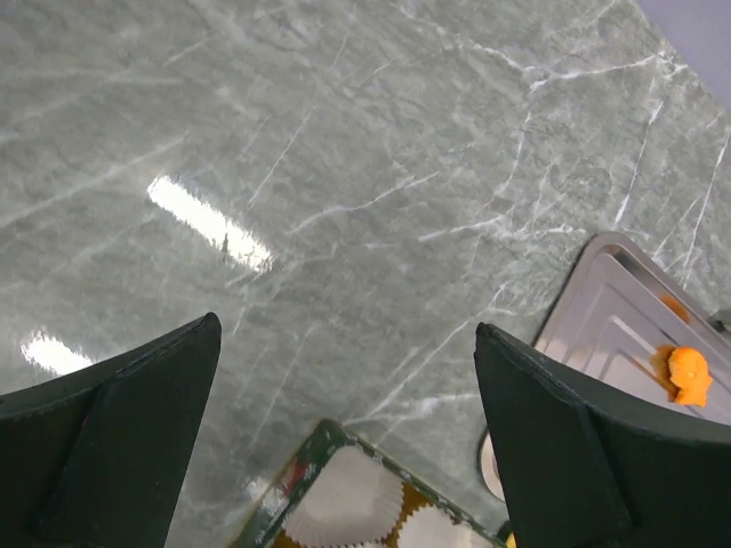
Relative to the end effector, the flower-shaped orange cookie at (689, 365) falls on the right.
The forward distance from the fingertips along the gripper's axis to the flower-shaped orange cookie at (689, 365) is 12.6 cm.
